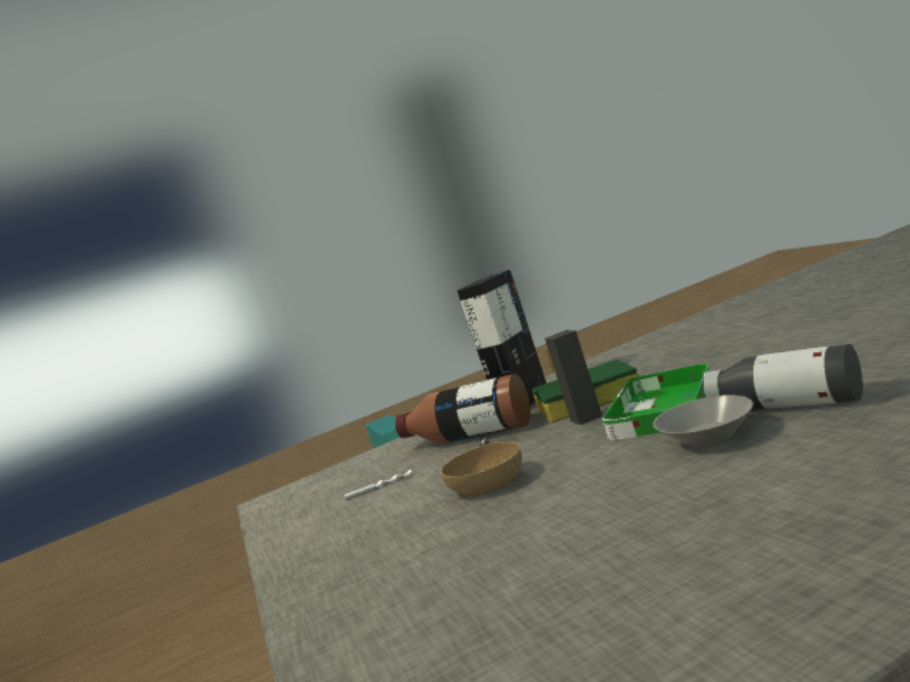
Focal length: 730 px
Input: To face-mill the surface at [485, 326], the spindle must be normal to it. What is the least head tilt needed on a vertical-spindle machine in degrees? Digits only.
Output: 90
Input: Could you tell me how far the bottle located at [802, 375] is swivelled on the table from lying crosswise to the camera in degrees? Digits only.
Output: 40
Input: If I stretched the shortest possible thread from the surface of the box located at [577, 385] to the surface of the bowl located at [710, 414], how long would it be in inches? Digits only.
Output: 5
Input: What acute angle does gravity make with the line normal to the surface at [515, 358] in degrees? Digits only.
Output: 90
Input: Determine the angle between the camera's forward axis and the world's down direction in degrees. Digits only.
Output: 82
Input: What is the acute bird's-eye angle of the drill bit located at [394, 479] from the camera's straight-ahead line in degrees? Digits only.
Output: 84
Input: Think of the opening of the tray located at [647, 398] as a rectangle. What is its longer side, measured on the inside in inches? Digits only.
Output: 5
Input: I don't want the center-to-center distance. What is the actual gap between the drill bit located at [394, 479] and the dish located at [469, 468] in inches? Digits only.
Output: 4
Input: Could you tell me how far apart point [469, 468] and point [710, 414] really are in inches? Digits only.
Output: 9
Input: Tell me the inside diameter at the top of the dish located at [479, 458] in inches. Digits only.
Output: 3
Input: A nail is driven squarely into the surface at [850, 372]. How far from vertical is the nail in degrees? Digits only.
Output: 90
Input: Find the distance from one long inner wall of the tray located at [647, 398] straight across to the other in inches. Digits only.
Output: 3
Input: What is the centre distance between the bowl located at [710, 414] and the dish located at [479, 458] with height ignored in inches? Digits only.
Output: 8
